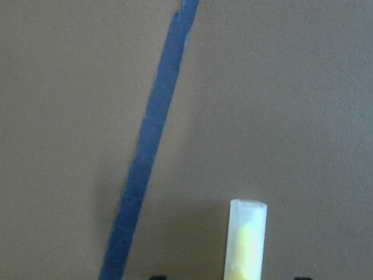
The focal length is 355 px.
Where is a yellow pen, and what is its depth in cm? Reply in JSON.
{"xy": [247, 246], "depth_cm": 15.4}
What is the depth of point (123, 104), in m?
0.163
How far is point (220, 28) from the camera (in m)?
0.165
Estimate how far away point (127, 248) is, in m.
0.159
